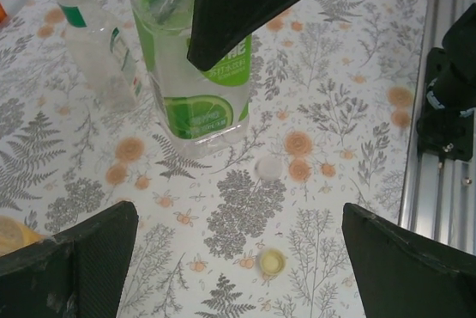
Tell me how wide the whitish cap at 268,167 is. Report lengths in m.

About 0.038 meters across.

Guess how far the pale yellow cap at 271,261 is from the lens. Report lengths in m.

I'd estimate 0.403 meters.

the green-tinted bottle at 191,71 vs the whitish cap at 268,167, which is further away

My answer is the whitish cap.

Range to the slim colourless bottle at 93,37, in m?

About 0.391 meters from the camera.

